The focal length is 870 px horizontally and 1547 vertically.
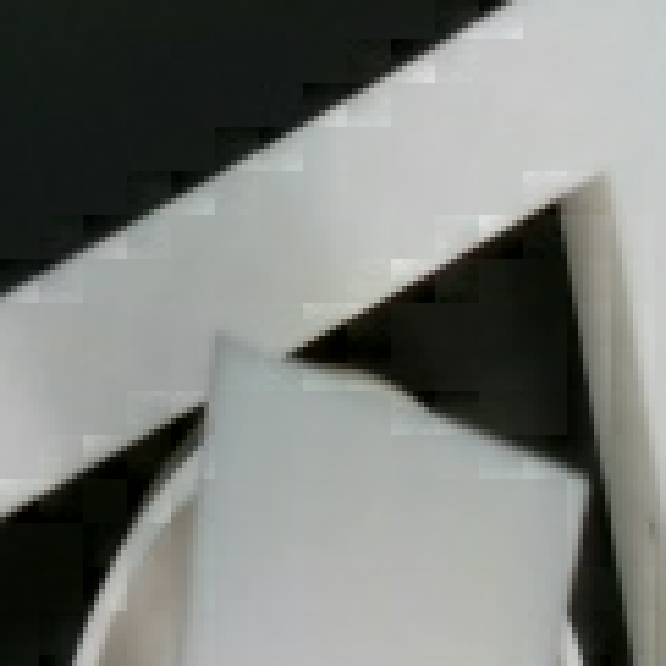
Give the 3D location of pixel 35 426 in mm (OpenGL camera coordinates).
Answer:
(-51, -9, -147)

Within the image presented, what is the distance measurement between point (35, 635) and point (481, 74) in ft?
0.359

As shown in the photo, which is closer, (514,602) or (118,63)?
(514,602)

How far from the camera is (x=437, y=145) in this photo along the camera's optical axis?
15.0cm

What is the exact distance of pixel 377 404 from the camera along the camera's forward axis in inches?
3.11

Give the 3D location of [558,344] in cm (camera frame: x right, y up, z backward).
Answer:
(4.7, -0.1, -18.3)

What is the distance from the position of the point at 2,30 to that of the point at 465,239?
96 mm

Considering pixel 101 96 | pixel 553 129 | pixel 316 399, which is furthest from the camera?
pixel 101 96

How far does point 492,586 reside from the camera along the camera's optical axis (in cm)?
8.0

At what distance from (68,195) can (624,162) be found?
0.107 m

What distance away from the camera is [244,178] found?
148mm

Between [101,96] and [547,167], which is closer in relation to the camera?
[547,167]

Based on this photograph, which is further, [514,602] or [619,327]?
[619,327]

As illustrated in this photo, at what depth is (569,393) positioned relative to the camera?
184mm

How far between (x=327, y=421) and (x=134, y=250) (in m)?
0.077

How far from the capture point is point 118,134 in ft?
0.582

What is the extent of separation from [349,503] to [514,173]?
82 millimetres

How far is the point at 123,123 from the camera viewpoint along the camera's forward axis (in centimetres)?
17.7

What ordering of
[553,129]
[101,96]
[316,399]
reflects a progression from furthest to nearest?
[101,96], [553,129], [316,399]

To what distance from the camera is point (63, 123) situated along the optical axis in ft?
0.580

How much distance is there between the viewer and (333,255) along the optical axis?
14.9cm

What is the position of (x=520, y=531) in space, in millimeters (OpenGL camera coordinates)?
(17, -10, -80)

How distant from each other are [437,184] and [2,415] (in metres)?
0.077
